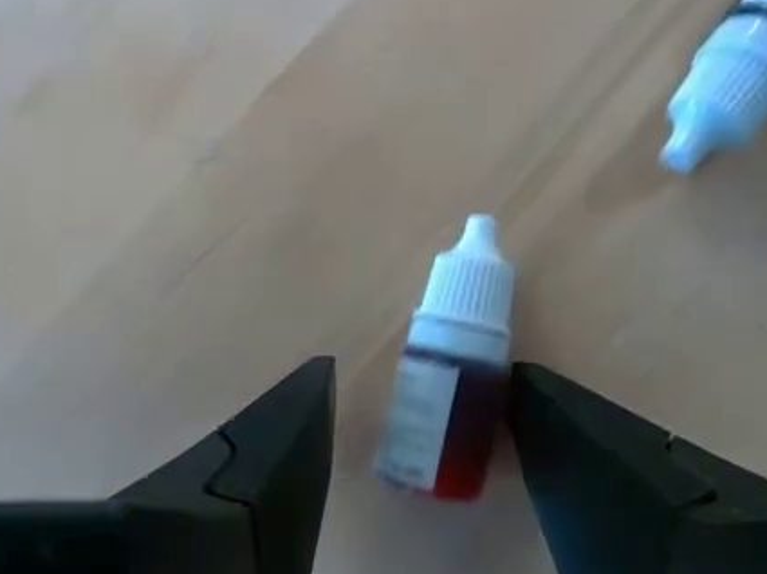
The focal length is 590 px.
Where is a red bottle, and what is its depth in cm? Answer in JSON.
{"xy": [448, 392], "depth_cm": 9.0}
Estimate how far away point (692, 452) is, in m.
0.071
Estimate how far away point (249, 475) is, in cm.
6.3
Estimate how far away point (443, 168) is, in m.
0.106
